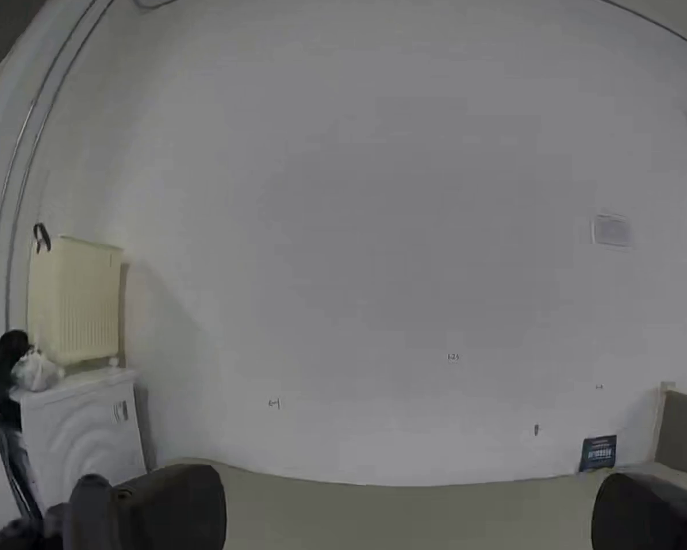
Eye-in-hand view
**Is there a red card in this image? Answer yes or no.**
No.

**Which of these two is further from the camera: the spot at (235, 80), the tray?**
I don't see the tray anywhere in the frame.

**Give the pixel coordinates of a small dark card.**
(600, 451)

